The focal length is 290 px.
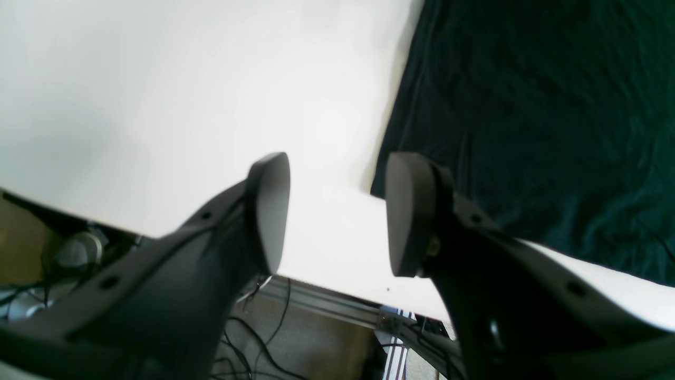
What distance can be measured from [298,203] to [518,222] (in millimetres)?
187

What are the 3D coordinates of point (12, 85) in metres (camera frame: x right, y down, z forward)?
(-0.245, -0.080, 0.206)

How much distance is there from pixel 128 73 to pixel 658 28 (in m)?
0.549

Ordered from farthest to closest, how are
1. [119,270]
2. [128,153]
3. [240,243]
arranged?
1. [128,153]
2. [240,243]
3. [119,270]

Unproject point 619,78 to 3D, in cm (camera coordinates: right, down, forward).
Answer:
(29.2, -12.1, 29.7)

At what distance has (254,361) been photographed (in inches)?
33.82

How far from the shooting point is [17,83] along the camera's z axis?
8.13 inches

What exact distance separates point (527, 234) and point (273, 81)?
25.0 centimetres

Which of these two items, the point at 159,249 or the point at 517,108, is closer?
the point at 159,249

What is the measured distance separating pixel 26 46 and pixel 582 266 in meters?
0.488

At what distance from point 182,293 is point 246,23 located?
249 mm

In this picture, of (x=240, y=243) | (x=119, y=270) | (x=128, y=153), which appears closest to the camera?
(x=119, y=270)

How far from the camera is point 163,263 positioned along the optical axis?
2.43 inches

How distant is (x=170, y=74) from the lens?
225mm

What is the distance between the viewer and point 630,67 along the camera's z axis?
30.3 centimetres

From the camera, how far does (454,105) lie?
25.7cm

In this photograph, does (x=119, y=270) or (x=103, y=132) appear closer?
(x=119, y=270)

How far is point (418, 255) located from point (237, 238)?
5.5 cm

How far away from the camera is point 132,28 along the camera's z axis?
0.228m

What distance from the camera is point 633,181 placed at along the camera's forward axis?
27.7 centimetres

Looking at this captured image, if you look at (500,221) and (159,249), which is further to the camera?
(500,221)

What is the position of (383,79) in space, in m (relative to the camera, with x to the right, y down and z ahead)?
(0.035, -0.100, 0.252)

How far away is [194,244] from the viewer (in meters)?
0.070
